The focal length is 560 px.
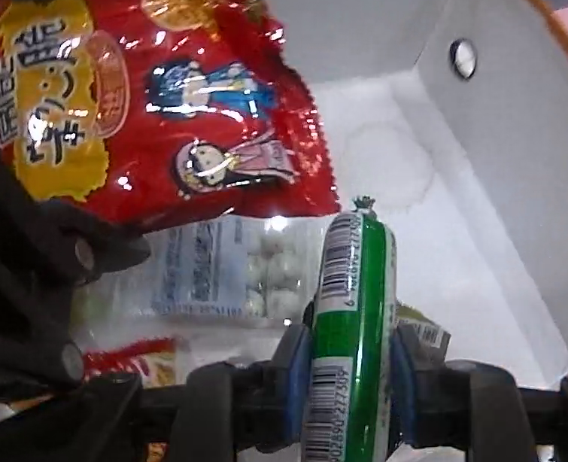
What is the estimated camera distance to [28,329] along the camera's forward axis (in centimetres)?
8.5

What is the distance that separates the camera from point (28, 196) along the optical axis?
0.096 metres

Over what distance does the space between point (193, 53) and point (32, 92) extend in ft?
0.152

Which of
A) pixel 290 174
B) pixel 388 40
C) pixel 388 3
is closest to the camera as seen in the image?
pixel 290 174

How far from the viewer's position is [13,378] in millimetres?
80

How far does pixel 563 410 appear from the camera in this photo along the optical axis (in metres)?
0.082

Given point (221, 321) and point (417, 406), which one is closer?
point (417, 406)

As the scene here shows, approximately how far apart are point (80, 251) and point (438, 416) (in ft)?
0.250

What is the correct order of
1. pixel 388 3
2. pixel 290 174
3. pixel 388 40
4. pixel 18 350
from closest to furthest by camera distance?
pixel 18 350
pixel 290 174
pixel 388 3
pixel 388 40

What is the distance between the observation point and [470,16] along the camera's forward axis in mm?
266

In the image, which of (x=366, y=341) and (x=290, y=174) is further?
(x=290, y=174)

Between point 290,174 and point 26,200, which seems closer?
point 26,200

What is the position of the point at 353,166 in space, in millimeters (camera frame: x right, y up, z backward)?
(37, 34, -299)

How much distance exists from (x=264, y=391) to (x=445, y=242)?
20.6 centimetres

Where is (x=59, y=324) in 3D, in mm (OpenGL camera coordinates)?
(-40, -17, -94)

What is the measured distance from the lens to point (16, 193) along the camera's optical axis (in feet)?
0.303

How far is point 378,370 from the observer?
133 mm

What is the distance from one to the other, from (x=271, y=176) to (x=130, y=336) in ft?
0.382

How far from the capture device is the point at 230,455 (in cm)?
7.0

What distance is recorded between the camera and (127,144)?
0.467 feet

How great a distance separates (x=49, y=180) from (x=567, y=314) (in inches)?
9.62

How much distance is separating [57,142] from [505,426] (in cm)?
12.2

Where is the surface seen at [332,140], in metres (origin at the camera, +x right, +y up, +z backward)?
(0.026, 0.049, -0.304)
